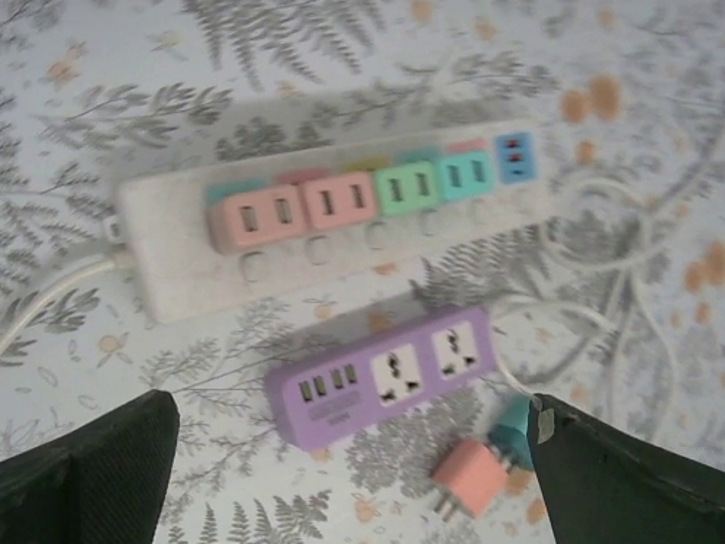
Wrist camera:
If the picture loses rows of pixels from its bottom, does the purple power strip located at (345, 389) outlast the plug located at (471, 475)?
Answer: yes
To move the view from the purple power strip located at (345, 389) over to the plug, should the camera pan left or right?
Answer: right
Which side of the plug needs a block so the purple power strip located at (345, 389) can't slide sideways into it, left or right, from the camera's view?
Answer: left
